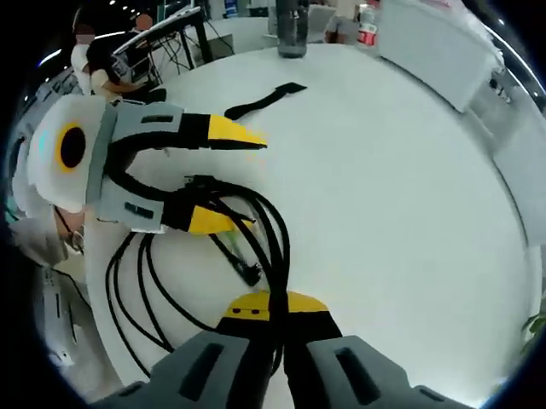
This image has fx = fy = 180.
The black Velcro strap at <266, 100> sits 21.9 cm from the camera.
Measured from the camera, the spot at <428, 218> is 14.6 cm away.
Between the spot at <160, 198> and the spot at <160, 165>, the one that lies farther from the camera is the spot at <160, 165>.
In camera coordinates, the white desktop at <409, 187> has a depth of 16.2 cm.
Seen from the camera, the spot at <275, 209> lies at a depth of 14.7 cm.
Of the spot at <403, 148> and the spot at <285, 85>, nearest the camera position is the spot at <403, 148>.
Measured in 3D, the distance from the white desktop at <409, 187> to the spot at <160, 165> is 28.3 cm.
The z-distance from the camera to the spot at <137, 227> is 9.0 cm.
